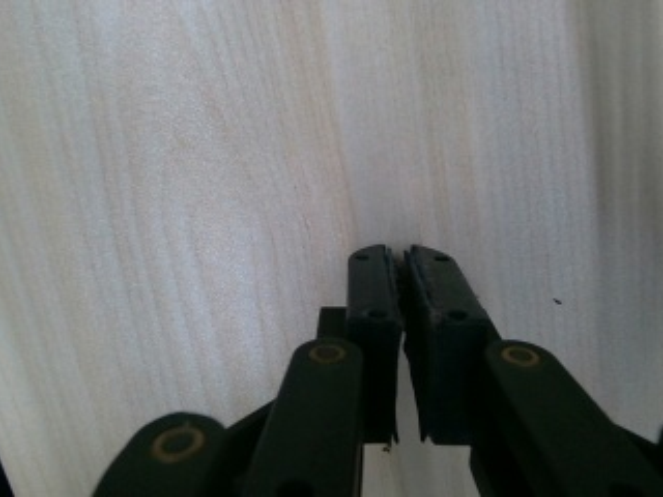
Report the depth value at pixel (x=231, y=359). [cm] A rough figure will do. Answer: It's about 12 cm away.
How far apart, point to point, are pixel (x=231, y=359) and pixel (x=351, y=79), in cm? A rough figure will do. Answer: About 7 cm.
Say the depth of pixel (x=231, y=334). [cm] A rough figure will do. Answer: The depth is 11 cm.
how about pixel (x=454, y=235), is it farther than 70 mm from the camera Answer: yes
